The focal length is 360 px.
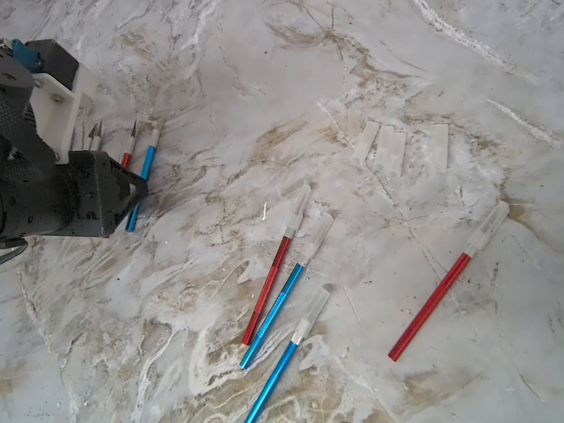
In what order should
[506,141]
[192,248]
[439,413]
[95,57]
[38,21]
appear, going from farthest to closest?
1. [38,21]
2. [95,57]
3. [192,248]
4. [506,141]
5. [439,413]

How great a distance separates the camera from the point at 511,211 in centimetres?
26.3

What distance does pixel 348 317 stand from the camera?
283 mm

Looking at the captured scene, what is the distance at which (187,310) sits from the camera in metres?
0.34

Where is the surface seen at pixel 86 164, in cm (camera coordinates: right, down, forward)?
(-15.4, -3.4, 31.2)

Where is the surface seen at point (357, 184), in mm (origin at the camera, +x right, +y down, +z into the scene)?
(70, -22, 322)

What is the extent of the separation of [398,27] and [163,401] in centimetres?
40.2

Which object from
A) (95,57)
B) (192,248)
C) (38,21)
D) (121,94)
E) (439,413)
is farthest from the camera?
(38,21)

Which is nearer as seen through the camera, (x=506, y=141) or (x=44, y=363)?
(x=506, y=141)

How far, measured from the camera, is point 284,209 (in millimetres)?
342

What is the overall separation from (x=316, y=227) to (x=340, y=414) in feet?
0.47

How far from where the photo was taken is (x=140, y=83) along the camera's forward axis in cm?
48.6

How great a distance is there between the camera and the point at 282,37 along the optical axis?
42.2 centimetres

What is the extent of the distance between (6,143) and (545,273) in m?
0.36

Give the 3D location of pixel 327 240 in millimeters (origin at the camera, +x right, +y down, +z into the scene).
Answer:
(42, 24, 314)

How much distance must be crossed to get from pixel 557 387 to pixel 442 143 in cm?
19.1

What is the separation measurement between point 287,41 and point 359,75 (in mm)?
101

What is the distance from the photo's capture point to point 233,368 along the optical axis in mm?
306

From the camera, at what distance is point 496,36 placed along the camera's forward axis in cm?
32.0

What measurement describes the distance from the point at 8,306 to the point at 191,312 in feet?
0.79

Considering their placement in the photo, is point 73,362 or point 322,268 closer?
point 322,268

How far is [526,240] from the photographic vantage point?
251 millimetres

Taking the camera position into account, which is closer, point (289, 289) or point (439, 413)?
point (439, 413)
